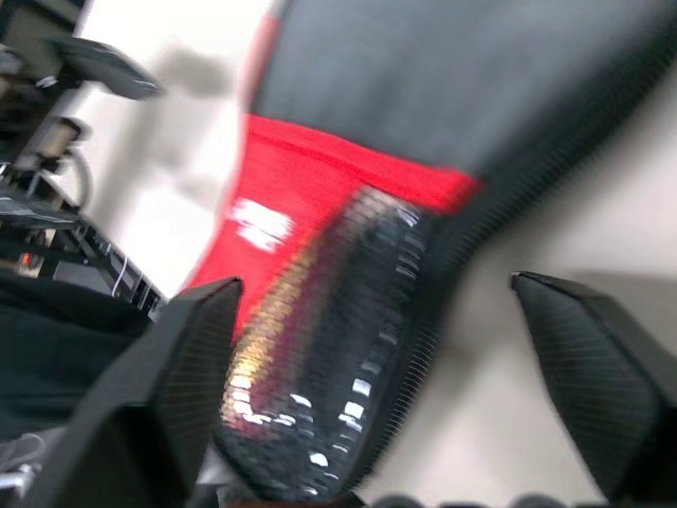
<question>Which is farther out, the spot at 69,86 or the spot at 641,451? Tell me briefly.</question>
<answer>The spot at 69,86 is more distant.</answer>
<question>Which is farther out, the spot at 203,206 or the spot at 340,446? Tell me briefly.</question>
<answer>The spot at 203,206 is more distant.</answer>
<question>Which is farther out, the spot at 60,80 or the spot at 149,196? Tell me briefly.</question>
<answer>The spot at 149,196 is more distant.</answer>
<question>What is the Euclidean distance between the spot at 340,446 and the spot at 641,451? Answer in meters. Tell me briefly.</question>
<answer>About 0.071 meters.</answer>
<question>If I drew a straight line from the spot at 203,206 to the spot at 52,164, how long would it be? Answer in meters. Tell me briefly.</question>
<answer>About 0.086 meters, straight-line.</answer>
<question>Checking: how far is the spot at 149,196 from the spot at 60,80? Answer in meters. Tell me briefly.</question>
<answer>Around 0.080 meters.</answer>
<question>What's the distance to the spot at 52,164 from the camera position? Answer in meters. Tell me briefly.</question>
<answer>Roughly 0.229 meters.</answer>
